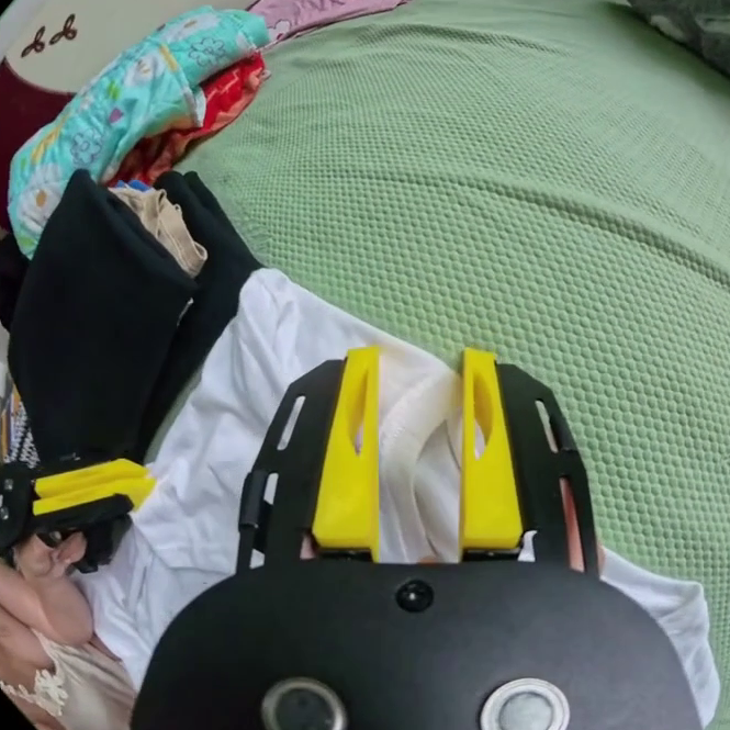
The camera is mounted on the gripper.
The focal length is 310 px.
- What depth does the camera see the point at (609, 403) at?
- Roughly 14.5 centimeters
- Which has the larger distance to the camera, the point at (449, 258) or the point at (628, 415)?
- The point at (449, 258)
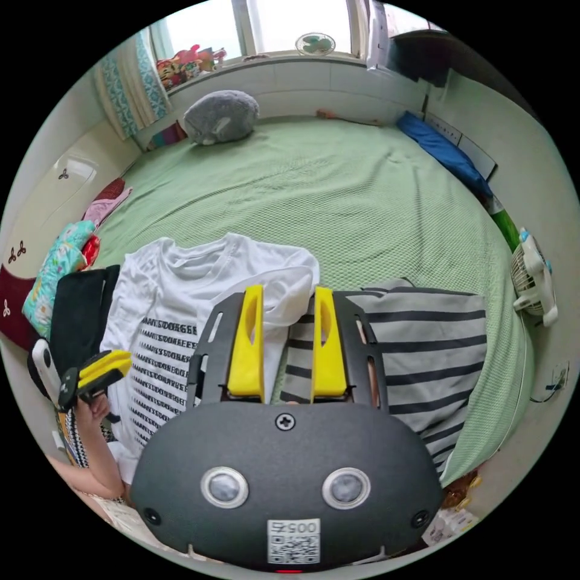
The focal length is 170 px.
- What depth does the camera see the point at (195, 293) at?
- Roughly 29.7 centimeters
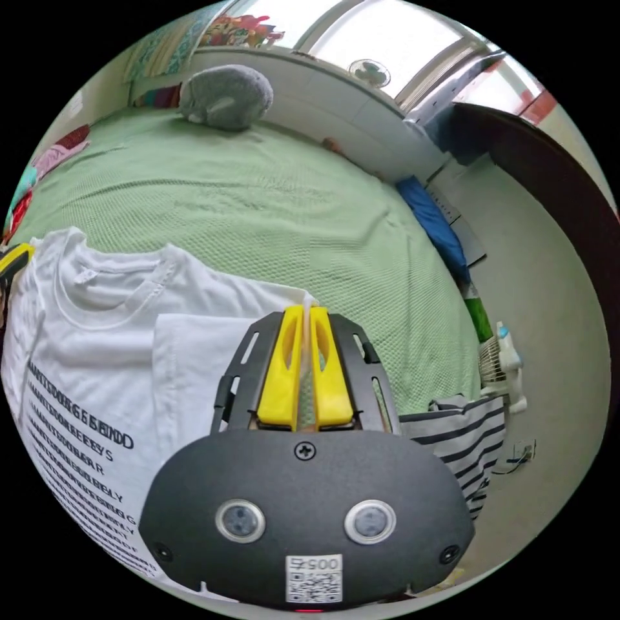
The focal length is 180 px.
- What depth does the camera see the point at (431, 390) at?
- Roughly 29.8 centimeters
